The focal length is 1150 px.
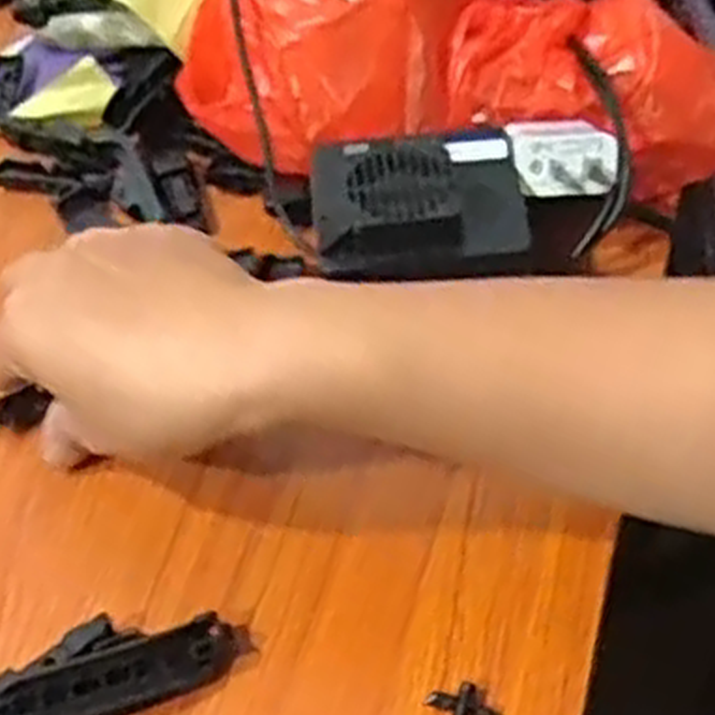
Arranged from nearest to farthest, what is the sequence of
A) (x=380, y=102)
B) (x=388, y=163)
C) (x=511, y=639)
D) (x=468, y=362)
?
(x=468, y=362) → (x=511, y=639) → (x=388, y=163) → (x=380, y=102)

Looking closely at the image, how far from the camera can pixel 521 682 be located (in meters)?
0.34

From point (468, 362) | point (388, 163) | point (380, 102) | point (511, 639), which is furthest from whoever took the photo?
point (380, 102)

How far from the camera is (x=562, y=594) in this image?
368 mm

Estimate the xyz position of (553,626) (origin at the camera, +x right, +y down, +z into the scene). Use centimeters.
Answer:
(6.3, 8.6, 36.0)

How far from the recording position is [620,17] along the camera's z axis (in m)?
0.48

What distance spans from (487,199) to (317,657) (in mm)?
177

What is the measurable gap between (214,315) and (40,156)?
0.725ft

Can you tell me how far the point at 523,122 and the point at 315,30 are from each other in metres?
0.09

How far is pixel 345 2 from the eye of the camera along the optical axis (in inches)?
18.62

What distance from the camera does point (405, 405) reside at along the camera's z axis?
320 millimetres

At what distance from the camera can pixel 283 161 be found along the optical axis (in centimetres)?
47.4

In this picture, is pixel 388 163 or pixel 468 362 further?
pixel 388 163

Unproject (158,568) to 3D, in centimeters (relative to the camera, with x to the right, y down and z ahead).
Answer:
(-6.8, 7.2, 38.7)

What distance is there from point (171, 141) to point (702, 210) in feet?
0.81

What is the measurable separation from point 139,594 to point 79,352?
0.09 metres

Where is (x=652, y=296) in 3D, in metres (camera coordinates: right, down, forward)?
(0.082, -0.016, 0.321)

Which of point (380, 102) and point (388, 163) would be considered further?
point (380, 102)

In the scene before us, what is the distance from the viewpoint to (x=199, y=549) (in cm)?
38.9

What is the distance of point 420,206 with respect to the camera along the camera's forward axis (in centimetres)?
41.3

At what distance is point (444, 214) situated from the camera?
0.41 m

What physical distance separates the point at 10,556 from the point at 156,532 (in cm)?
5.0

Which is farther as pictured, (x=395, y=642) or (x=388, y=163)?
(x=388, y=163)
